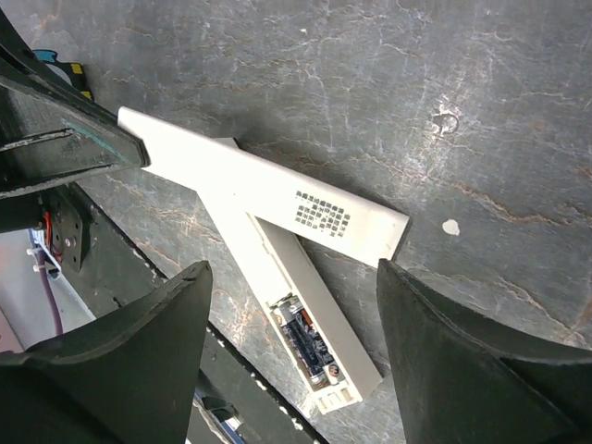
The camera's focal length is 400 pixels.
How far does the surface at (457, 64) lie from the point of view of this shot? Roughly 14.8 centimeters.
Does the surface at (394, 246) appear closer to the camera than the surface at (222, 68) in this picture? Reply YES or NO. YES.
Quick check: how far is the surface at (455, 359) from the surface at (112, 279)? Estimated: 35.0 centimeters.
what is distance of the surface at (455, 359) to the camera Depth: 7.6 centimeters.
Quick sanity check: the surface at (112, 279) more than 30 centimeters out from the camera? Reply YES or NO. YES.
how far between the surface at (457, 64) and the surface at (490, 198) 5.2 centimeters
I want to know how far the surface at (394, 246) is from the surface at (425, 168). It's about 3.6 centimeters.
